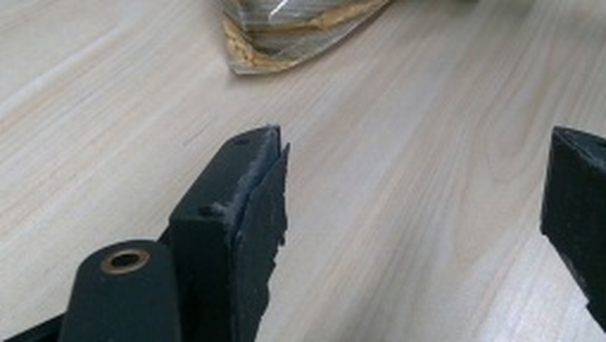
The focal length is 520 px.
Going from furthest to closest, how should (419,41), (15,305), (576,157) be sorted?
(419,41)
(15,305)
(576,157)

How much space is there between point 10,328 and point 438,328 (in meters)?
0.116

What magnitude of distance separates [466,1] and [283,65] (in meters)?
0.106

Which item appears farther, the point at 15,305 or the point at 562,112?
the point at 562,112

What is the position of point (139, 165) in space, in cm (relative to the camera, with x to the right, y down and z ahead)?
(-5.3, -0.2, 17.9)

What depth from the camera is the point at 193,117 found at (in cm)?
19.1

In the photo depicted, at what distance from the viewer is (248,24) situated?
20.1 centimetres

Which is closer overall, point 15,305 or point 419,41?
point 15,305

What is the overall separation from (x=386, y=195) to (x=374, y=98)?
1.77 inches

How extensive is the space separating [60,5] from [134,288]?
0.190 meters

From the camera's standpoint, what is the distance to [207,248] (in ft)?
0.237

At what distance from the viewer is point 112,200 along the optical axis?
171mm

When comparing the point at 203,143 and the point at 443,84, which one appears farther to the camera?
the point at 443,84

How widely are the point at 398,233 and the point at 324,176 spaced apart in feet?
0.105

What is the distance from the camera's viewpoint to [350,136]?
19.1cm

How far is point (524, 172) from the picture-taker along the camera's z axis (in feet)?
0.613

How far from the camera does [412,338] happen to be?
15.1cm

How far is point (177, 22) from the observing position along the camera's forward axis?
21.8cm

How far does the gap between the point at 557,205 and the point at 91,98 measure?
161 millimetres

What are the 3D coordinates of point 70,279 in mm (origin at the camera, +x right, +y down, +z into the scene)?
(-64, 30, 156)

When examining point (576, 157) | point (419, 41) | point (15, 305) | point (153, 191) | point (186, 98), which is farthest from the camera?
point (419, 41)

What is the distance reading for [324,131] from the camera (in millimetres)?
191

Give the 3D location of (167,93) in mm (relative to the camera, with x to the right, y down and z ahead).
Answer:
(-49, -29, 196)
